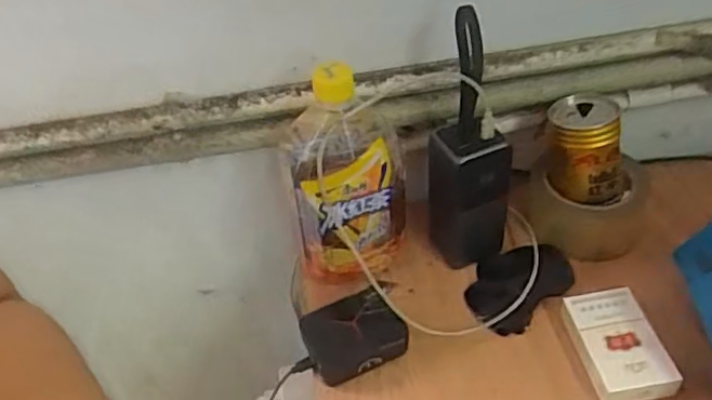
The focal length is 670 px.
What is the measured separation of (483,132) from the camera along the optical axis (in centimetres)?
53.1

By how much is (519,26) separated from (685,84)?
0.171 m

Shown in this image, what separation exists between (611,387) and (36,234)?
1.851 ft

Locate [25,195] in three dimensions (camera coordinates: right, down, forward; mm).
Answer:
(-323, -5, 659)

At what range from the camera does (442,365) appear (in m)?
0.533

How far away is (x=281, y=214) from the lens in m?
0.662

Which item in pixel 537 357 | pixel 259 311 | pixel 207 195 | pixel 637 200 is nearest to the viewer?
pixel 537 357

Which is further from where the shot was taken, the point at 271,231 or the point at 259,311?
the point at 259,311

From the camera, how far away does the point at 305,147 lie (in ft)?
1.858

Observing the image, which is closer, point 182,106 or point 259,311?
point 182,106

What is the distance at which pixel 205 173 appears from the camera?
62.4 cm

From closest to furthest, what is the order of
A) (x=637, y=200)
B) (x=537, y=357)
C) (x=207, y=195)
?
(x=537, y=357), (x=637, y=200), (x=207, y=195)

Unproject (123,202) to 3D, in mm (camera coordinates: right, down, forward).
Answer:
(-229, 3, 664)

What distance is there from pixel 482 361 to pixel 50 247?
462 millimetres

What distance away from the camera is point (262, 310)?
30.13 inches

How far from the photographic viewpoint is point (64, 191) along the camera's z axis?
2.151 ft

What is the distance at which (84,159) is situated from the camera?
0.562 m

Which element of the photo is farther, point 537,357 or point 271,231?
point 271,231

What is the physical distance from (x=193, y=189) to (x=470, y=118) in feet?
0.898

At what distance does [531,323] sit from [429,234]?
15.7cm

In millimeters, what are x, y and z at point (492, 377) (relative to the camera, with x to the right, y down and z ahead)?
(106, 138, 521)

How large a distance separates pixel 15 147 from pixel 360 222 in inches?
11.32

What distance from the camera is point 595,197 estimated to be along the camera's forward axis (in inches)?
23.24
